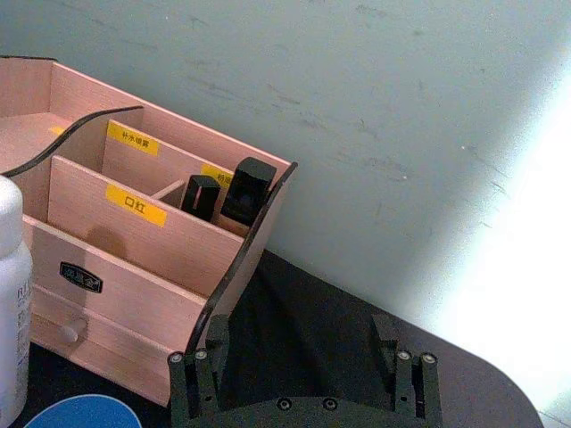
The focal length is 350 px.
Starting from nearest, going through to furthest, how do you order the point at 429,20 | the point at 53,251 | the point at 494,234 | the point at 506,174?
the point at 53,251
the point at 429,20
the point at 506,174
the point at 494,234

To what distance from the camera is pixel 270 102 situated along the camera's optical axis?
15.49 inches

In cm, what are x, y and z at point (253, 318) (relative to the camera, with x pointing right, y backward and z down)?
(-2.8, -33.3, 9.9)

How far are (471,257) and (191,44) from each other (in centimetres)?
39.8

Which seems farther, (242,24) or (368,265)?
(368,265)

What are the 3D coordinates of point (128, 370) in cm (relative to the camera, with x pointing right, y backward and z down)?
(-10.7, -24.2, 10.9)

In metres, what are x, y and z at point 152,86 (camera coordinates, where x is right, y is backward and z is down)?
(-0.160, -0.427, -0.156)

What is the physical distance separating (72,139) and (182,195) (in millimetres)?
96

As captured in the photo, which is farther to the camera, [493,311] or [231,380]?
[493,311]

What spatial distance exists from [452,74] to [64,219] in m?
0.370

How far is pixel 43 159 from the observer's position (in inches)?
10.02

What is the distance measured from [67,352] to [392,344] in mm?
219

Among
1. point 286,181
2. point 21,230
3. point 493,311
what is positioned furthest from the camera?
point 493,311

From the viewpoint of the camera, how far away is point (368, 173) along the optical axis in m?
0.392

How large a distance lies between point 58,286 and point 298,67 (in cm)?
29.8

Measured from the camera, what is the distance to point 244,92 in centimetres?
39.7

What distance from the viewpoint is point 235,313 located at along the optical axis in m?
0.332

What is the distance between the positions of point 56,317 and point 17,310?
95 millimetres

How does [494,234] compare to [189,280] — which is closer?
[189,280]

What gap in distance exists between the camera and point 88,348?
0.807 feet

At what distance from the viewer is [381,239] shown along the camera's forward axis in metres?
0.416

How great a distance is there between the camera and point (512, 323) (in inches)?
16.18

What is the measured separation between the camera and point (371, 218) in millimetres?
410
